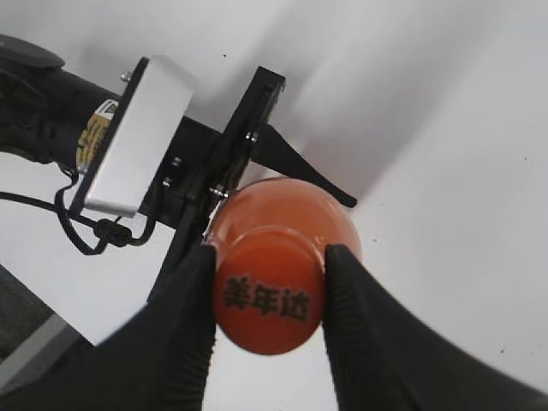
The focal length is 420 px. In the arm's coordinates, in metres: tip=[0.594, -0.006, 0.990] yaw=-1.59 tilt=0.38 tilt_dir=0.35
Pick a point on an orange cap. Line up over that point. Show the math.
Orange cap: pixel (267, 290)
Going straight down, the gripper lands at: (272, 277)
Error right in the image: about 0.002 m
Error up in the image: about 0.002 m
Image right, in the arm's axes = (cos(yaw), sin(yaw)) = (cos(-1.59), sin(-1.59)) = (-0.019, -1.000)
Image up, in the arm's axes = (-sin(yaw), cos(yaw)) = (1.000, -0.019)
Move = error right * image right + error up * image up = 0.002 * (-0.019, -1.000) + 0.002 * (1.000, -0.019) = (0.002, -0.002) m
Target = tip + move = (0.594, -0.006) + (0.002, -0.002) = (0.596, -0.008) m
Distance to move = sqrt(0.002^2 + (-0.002)^2) = 0.003 m
Lined up before the move (within 0.02 m)? 0.003 < 0.02, so yes
